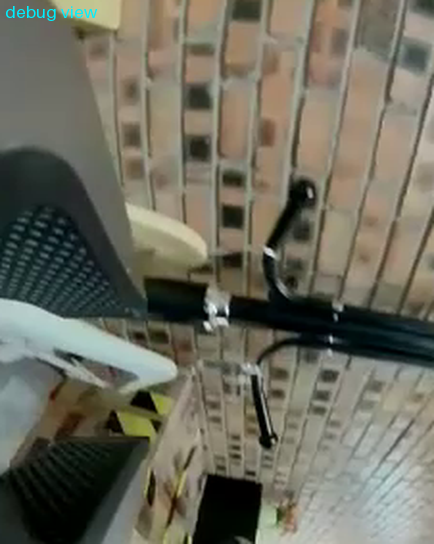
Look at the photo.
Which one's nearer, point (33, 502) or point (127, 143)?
point (33, 502)
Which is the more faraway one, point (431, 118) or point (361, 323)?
point (431, 118)
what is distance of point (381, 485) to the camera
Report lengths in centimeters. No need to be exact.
77 cm
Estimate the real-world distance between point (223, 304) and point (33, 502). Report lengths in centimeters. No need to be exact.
25 cm
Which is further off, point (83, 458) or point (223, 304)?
point (223, 304)
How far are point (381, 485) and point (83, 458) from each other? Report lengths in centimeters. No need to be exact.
119 cm
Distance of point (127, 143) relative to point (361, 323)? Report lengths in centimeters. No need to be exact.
49 cm
